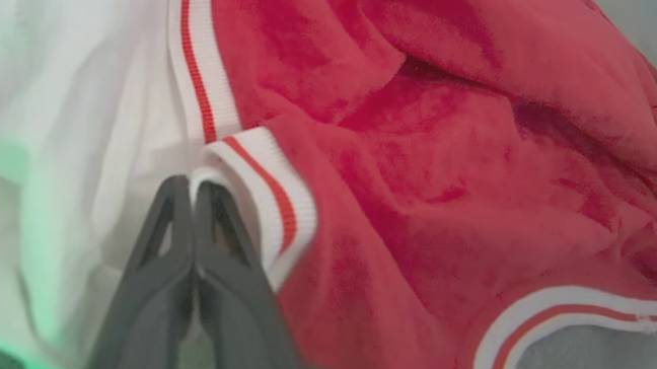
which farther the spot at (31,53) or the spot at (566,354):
The spot at (566,354)
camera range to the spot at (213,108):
5 inches
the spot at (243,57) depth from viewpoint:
5 inches
